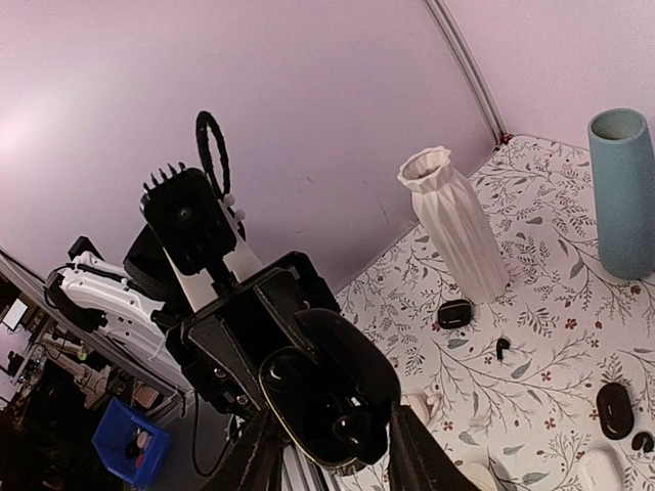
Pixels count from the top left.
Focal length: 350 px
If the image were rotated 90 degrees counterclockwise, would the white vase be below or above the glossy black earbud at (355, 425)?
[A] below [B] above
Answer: [B]
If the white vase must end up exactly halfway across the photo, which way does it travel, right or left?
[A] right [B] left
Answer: [B]
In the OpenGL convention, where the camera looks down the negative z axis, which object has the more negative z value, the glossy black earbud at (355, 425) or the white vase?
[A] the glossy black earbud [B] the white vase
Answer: [B]
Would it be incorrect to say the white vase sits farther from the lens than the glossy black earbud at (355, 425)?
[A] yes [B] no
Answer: [B]
